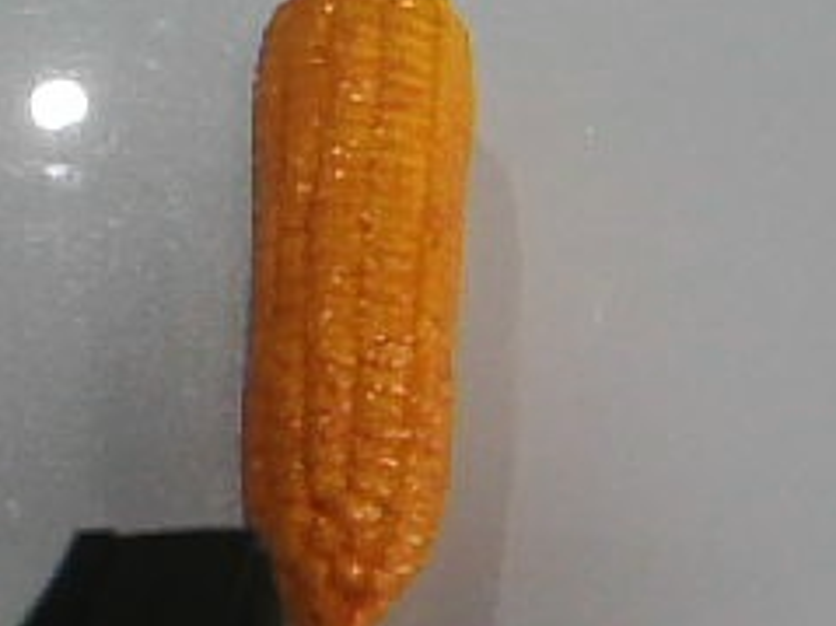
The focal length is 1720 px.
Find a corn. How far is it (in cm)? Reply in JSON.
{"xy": [365, 54], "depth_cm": 33.9}
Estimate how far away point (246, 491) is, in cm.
31.5
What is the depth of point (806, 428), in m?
0.356
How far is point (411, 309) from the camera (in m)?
0.321
